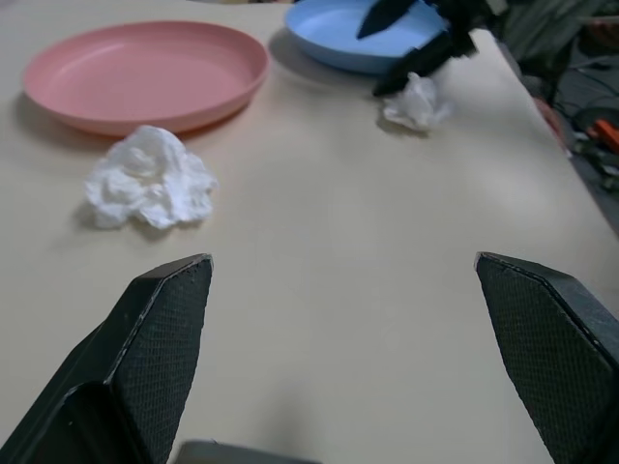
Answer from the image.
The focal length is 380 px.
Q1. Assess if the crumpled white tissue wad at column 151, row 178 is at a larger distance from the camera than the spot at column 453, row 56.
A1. no

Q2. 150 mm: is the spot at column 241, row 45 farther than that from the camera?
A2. yes

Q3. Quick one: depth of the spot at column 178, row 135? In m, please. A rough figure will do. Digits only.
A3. 0.28

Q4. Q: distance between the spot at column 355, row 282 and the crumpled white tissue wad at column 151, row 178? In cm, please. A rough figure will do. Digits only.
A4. 13

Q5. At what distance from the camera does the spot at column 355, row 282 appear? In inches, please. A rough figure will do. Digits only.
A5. 8

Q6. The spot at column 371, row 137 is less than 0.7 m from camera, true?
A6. yes

